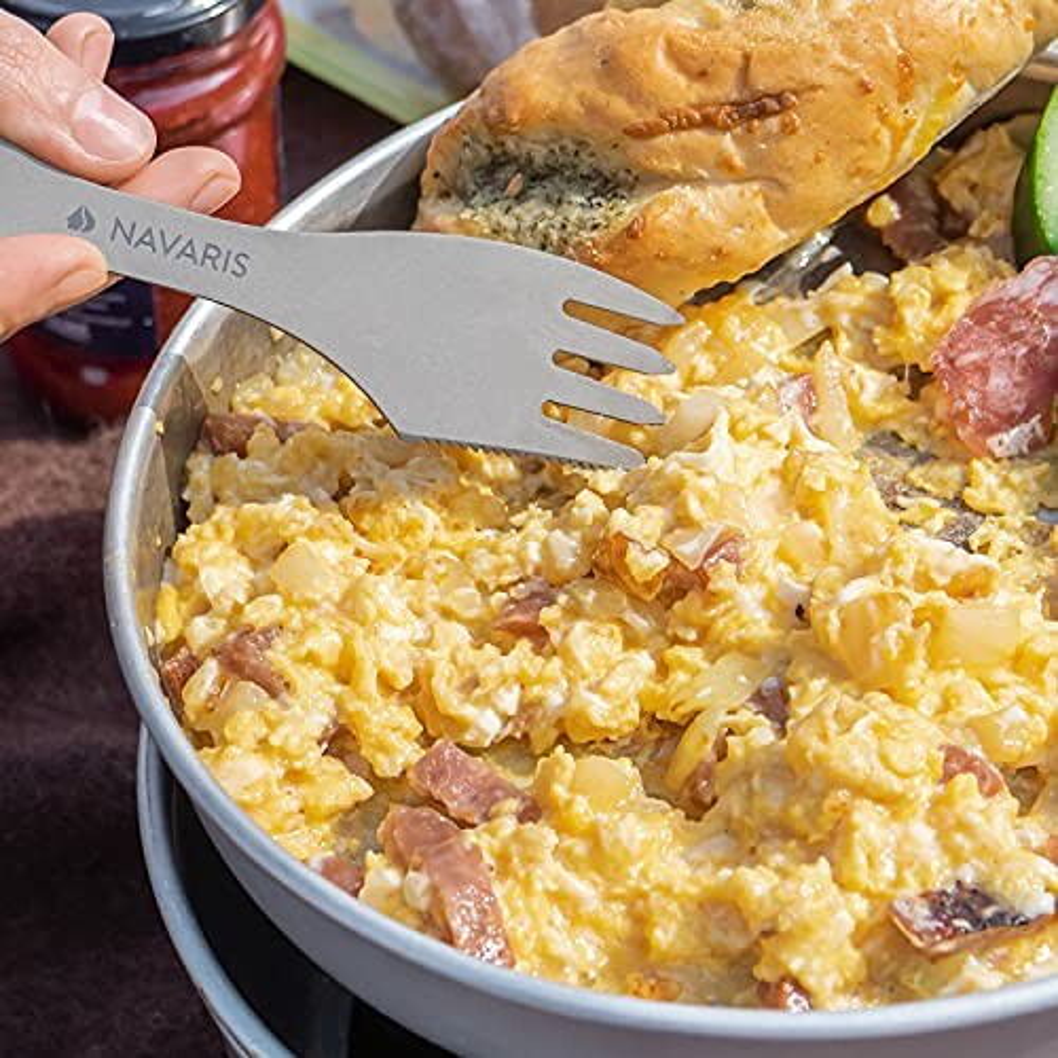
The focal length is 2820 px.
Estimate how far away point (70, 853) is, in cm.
65.7
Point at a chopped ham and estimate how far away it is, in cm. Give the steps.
Location: (449, 881)
Edges: (398, 805), (508, 965)
Size in the image = √((508 − 398)² + (965 − 805)²) = 194 px
Actual size ≈ 3.4 cm
Distance = focal length × actual size / size in the image = 2820 × 3.4 / 194 = 49.4 cm
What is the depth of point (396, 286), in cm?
55.0
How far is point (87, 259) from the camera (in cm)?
53.7
